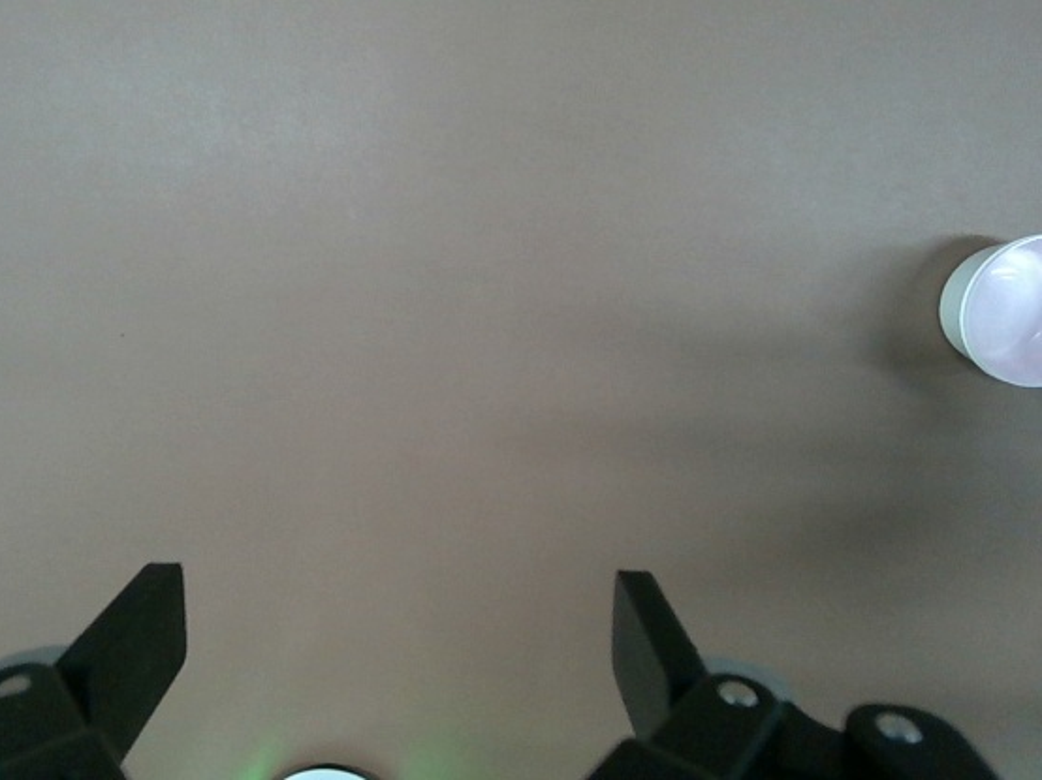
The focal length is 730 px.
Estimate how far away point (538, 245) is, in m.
0.607
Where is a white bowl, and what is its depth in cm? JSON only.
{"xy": [962, 307], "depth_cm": 57.6}
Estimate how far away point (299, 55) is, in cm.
58.5
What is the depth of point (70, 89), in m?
0.592
